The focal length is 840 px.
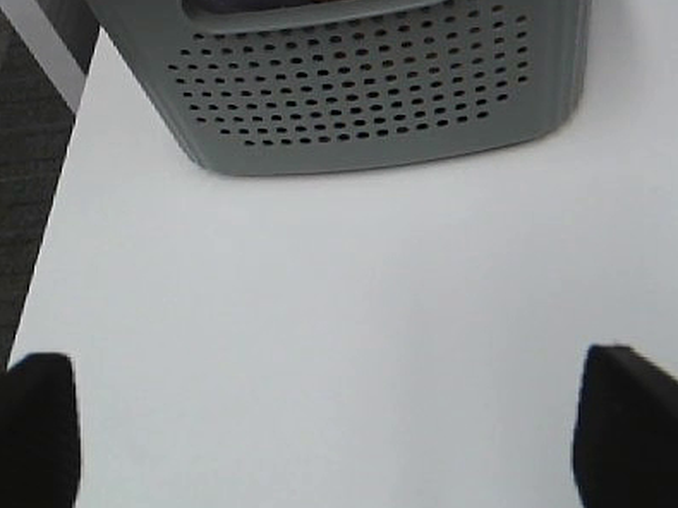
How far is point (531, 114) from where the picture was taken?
433mm

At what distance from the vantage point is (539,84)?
0.414 meters

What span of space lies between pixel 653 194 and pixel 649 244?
0.030m

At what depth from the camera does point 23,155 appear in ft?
5.022

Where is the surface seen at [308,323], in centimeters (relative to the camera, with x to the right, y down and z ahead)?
(-1.6, 3.5, 42.8)

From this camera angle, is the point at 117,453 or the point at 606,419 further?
the point at 117,453

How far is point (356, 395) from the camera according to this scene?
0.403 meters

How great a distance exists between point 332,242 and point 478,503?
0.494 feet

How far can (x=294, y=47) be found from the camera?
381mm

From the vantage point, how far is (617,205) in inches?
16.85

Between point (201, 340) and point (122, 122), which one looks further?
point (122, 122)

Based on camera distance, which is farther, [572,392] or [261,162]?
[261,162]

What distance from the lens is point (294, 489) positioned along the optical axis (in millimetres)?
386

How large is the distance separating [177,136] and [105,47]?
15.2 centimetres

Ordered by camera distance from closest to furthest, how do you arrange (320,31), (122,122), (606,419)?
(606,419), (320,31), (122,122)

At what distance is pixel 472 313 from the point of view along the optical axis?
0.413m

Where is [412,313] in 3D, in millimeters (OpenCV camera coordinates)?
(36, 29, 420)

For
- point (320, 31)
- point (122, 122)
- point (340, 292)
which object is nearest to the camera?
point (320, 31)

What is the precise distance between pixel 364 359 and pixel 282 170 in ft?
0.394

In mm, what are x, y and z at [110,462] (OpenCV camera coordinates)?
(-108, 98, 410)

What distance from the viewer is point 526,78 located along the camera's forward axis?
0.408m

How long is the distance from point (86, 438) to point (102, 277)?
0.299ft

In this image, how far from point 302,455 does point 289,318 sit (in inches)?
2.77
